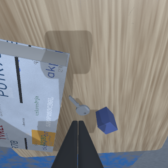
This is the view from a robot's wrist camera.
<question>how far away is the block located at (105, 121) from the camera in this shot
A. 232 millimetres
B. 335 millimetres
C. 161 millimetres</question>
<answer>C</answer>
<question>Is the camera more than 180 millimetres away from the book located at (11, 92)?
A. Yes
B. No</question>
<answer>B</answer>
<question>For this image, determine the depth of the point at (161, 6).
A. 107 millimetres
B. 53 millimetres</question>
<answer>A</answer>
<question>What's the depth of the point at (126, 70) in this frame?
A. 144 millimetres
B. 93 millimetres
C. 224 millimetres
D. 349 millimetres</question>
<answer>A</answer>
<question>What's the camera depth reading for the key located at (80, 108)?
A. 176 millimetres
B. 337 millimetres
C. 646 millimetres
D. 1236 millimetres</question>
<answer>A</answer>
